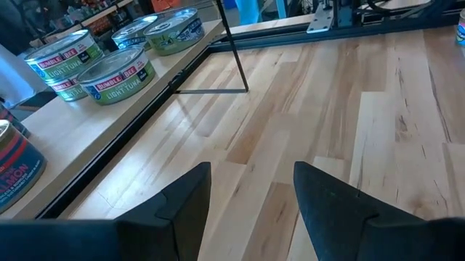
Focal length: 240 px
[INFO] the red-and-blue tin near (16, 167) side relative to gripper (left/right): left
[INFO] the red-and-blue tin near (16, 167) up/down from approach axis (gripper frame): down 0.03 m
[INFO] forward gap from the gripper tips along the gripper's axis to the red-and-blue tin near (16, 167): 0.07 m
